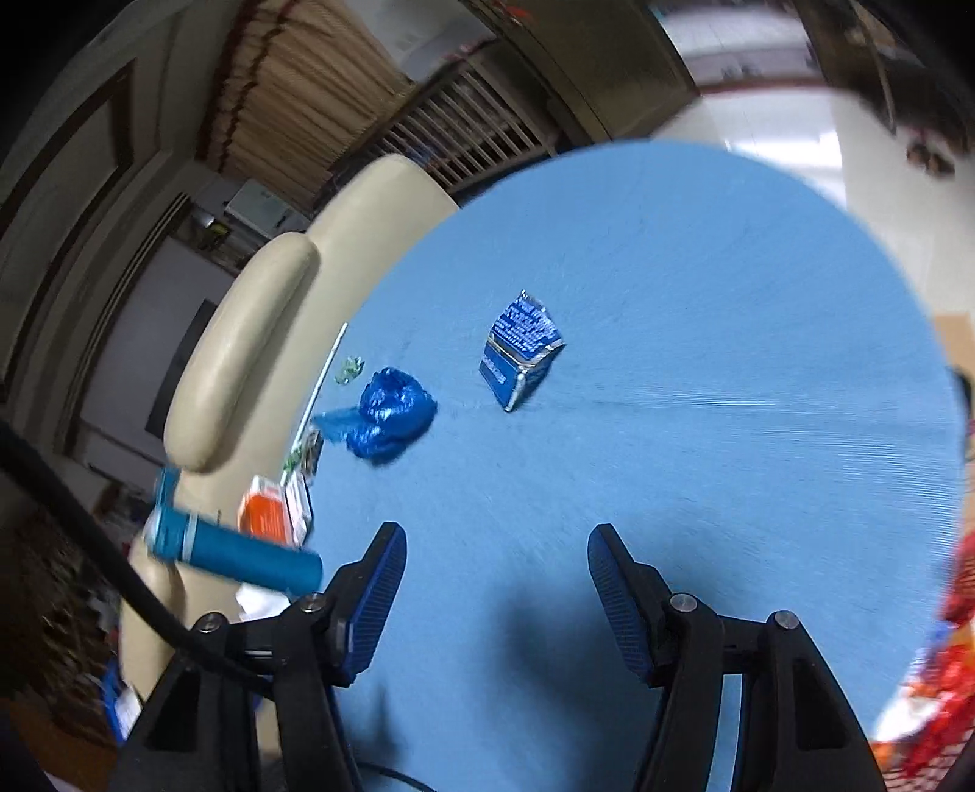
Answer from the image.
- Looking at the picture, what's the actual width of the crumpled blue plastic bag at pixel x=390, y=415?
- about 7.2 centimetres
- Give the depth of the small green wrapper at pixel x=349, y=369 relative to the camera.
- about 54.6 centimetres
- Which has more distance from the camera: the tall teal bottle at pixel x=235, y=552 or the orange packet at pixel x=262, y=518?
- the orange packet
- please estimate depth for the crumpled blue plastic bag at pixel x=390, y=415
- about 33.6 centimetres
